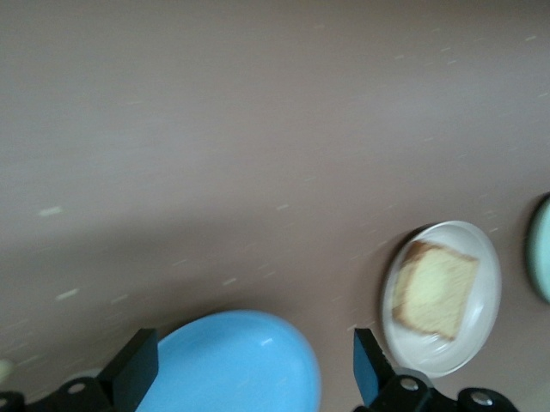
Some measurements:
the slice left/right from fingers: 20.9 cm to the right
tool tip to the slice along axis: 25.0 cm
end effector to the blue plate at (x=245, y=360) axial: 16.6 cm
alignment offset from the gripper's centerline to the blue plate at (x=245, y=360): 2.3 cm to the left and 10.7 cm down
